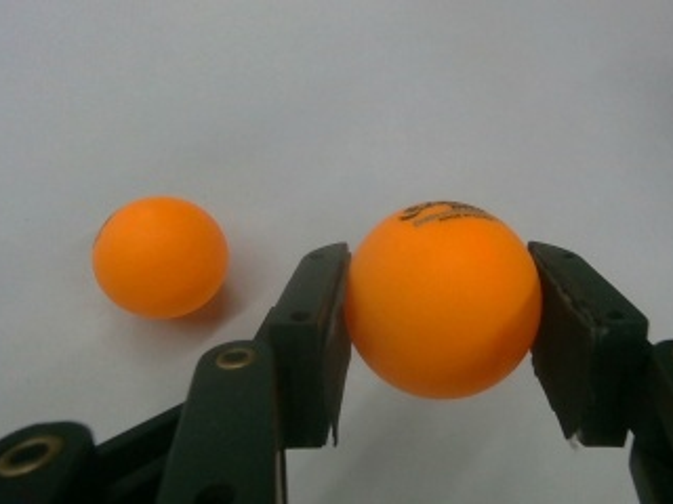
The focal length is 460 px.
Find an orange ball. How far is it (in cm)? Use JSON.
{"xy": [444, 288], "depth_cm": 6.8}
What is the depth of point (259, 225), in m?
0.186
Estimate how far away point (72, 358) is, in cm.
14.9
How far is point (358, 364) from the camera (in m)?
0.167
